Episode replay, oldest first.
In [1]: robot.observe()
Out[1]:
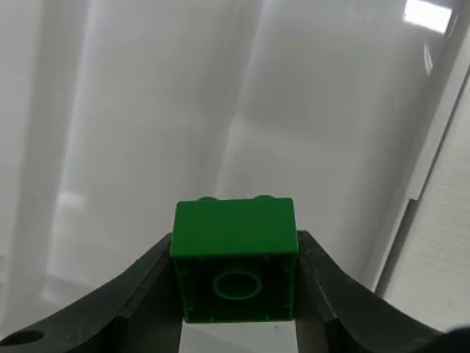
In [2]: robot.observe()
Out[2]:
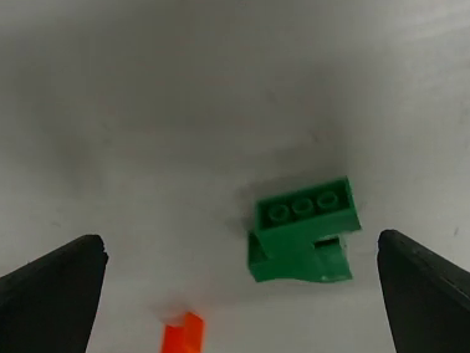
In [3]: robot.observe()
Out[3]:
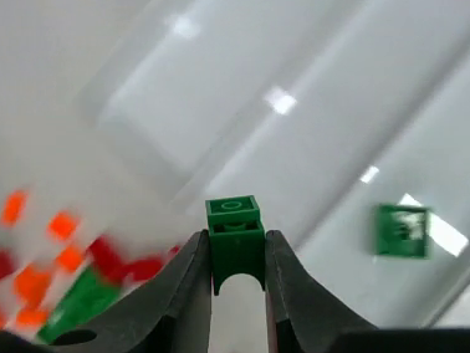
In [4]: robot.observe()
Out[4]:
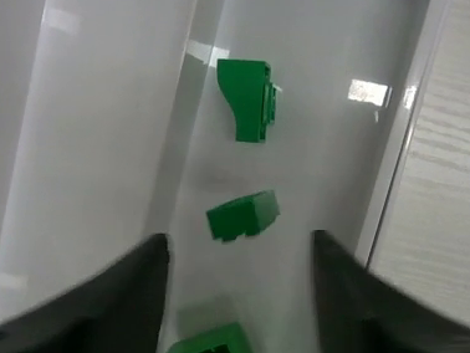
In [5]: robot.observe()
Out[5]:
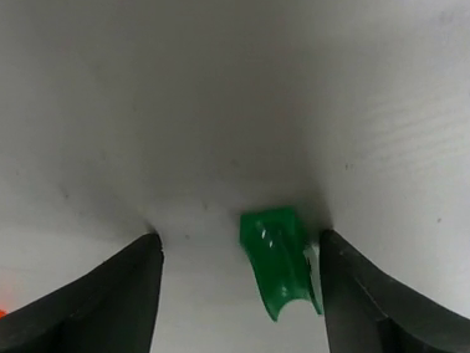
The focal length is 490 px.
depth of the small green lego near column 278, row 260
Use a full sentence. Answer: Looking through the camera, the small green lego near column 278, row 260 is about 14.0 cm away.
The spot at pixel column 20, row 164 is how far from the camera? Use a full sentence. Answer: Looking through the camera, the spot at pixel column 20, row 164 is about 12.5 cm away.
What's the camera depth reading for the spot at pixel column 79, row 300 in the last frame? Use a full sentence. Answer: As far as I can tell, the spot at pixel column 79, row 300 in the last frame is 9.3 cm from the camera.
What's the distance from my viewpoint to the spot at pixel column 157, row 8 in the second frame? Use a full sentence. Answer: The distance between the camera and the spot at pixel column 157, row 8 in the second frame comes out to 12.5 cm.
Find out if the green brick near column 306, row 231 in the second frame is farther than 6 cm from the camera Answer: Yes
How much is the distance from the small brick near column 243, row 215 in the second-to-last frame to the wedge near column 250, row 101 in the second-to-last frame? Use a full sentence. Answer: From the small brick near column 243, row 215 in the second-to-last frame to the wedge near column 250, row 101 in the second-to-last frame it is 5.2 cm.
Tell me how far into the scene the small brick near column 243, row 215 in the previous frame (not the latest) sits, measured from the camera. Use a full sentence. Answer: In camera coordinates, the small brick near column 243, row 215 in the previous frame (not the latest) has a depth of 16.1 cm.
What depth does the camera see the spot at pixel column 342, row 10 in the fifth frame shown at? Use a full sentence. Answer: The distance between the camera and the spot at pixel column 342, row 10 in the fifth frame shown comes out to 9.0 cm.
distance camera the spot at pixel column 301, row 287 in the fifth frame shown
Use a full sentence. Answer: Relative to the camera, the spot at pixel column 301, row 287 in the fifth frame shown sits at a depth of 14.5 cm.
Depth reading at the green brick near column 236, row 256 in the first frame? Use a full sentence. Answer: The estimated depth of the green brick near column 236, row 256 in the first frame from the camera is 12.0 cm.
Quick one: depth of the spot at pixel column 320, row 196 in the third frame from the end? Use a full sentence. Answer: The spot at pixel column 320, row 196 in the third frame from the end has a depth from the camera of 32.4 cm.
